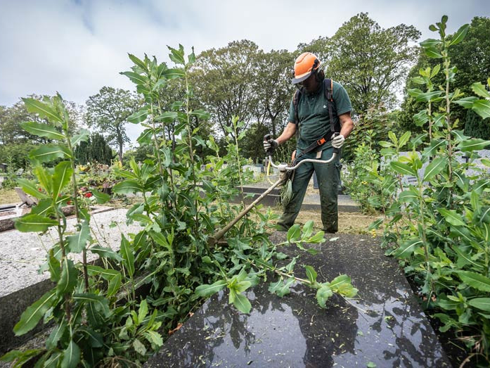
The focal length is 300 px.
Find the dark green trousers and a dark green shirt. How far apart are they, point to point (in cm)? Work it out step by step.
Dark green trousers: at (324, 191), depth ≈ 315.0 cm
Dark green shirt: at (318, 113), depth ≈ 312.3 cm
Offset across the image ≈ 81.8 cm
Depth offset = 315.0 - 312.3 = 2.7 cm
Distance = √(offset across the image² + depth offset²) = √(81.8² + 2.7²) = 81.8 cm
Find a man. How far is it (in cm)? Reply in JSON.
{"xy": [316, 138], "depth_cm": 316.0}
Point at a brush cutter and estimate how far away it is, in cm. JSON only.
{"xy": [282, 179], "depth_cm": 260.9}
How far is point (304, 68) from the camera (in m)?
2.904
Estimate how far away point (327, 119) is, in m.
3.113
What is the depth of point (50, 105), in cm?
137.0
